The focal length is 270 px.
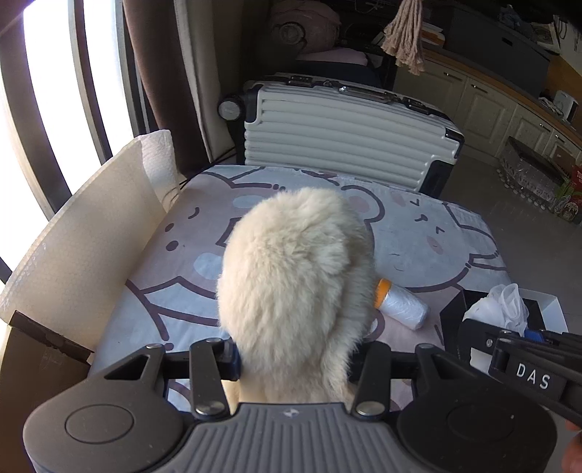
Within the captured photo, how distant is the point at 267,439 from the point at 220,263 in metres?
0.386

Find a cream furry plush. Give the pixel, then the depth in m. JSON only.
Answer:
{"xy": [296, 284], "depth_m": 0.106}

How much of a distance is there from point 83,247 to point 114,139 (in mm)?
258

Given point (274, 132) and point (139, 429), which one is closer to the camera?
point (139, 429)

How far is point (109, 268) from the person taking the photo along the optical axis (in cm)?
37.4

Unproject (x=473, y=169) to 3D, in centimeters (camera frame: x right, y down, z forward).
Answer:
(95.7, -50.7, 112.1)

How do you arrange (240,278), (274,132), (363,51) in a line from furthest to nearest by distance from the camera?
(363,51) → (274,132) → (240,278)

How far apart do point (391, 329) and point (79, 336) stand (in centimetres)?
47.0

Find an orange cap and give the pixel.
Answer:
(382, 293)

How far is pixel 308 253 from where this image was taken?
0.111 m

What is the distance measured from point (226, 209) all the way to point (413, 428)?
0.497 meters

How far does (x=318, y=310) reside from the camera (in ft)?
0.343

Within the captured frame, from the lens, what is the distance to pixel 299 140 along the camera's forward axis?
0.534m

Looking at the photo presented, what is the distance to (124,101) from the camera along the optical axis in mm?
426

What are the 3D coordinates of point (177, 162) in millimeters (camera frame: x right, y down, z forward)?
(-265, -244, 567)

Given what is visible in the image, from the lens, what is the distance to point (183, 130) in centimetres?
49.5

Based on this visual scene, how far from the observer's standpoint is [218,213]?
0.494 m

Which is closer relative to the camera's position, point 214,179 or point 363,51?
point 214,179

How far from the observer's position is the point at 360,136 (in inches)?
19.79
